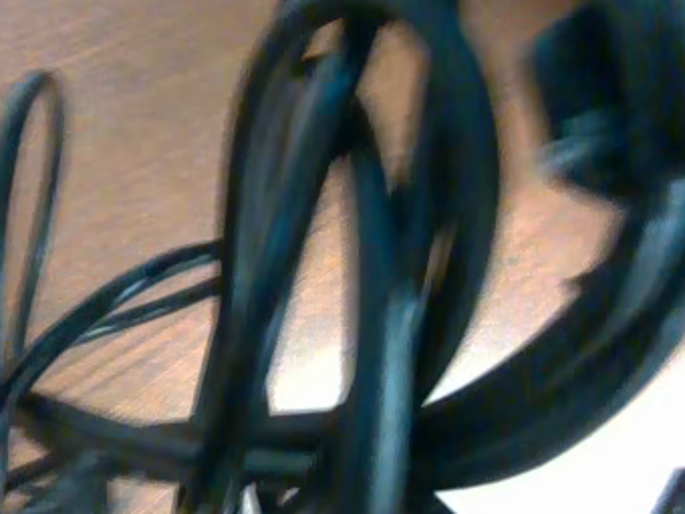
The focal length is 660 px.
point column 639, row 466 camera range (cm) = 53.3
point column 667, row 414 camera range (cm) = 57.2
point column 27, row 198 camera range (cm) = 35.0
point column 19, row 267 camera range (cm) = 33.5
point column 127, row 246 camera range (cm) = 37.2
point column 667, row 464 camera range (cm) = 55.1
